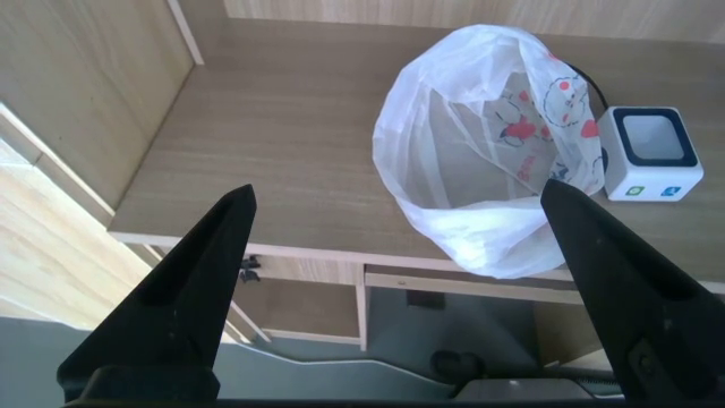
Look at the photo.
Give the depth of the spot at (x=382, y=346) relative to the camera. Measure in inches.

42.1

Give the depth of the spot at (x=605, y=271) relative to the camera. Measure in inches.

3.6

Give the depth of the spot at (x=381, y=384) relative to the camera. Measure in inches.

40.1

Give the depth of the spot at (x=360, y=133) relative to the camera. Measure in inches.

21.3

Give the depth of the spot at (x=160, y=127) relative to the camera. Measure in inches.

21.3

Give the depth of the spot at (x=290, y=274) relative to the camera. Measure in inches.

21.9

